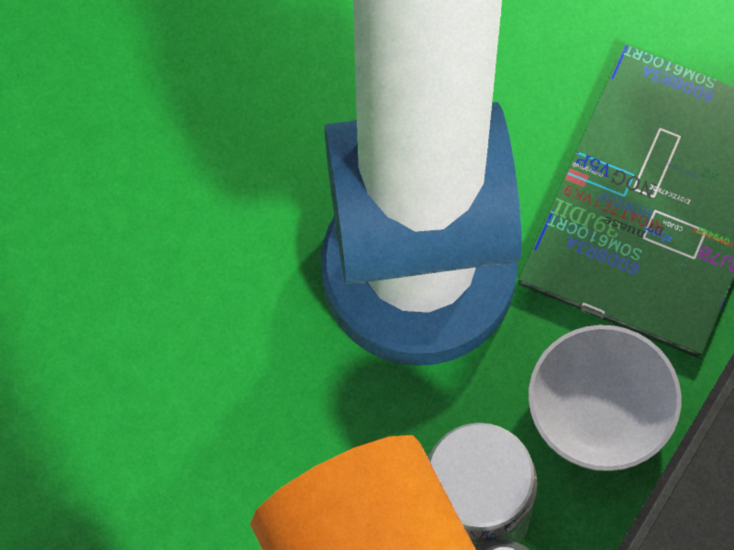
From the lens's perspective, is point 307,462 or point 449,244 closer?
point 449,244

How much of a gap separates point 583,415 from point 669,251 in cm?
13.9

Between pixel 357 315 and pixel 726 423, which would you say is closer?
pixel 726 423

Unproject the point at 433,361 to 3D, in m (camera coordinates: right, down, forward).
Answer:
(0.047, 0.062, 1.611)

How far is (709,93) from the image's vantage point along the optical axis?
1684 millimetres

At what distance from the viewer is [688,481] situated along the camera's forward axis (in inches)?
55.54

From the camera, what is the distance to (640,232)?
1.645 metres

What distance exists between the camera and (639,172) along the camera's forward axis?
1.662m

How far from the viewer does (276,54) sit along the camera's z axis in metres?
1.711

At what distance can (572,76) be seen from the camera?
5.585 feet

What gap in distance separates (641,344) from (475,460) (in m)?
0.183

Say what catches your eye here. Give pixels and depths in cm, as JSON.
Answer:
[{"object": "book", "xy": [647, 206], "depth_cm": 165.2}, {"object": "bowl", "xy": [605, 398], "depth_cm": 160.8}]

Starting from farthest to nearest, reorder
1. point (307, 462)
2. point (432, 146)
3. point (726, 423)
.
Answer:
1. point (307, 462)
2. point (726, 423)
3. point (432, 146)

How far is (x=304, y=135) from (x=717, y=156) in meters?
0.306

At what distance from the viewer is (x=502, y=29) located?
1717 millimetres

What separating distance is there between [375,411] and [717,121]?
33.7cm

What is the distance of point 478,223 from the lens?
145.7 cm

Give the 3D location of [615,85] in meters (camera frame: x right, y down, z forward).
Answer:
(0.185, -0.142, 1.687)
